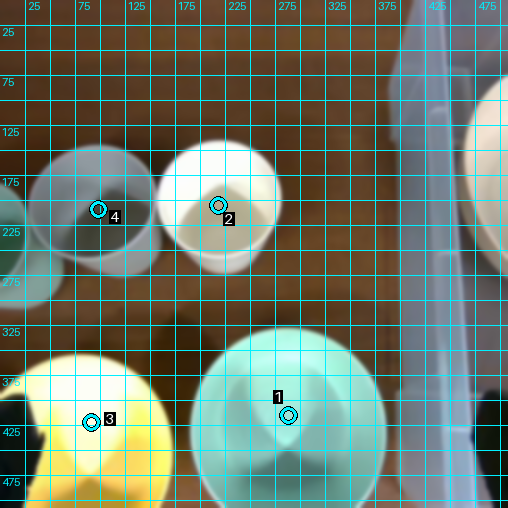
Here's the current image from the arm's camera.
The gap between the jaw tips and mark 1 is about 0.24 m.
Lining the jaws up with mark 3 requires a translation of 0.12 m to the left and 0.17 m down.
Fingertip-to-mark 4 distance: 0.29 m.
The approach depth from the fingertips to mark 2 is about 0.27 m.
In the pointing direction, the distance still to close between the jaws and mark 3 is 0.16 m.
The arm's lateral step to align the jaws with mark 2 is 0.03 m to the left.
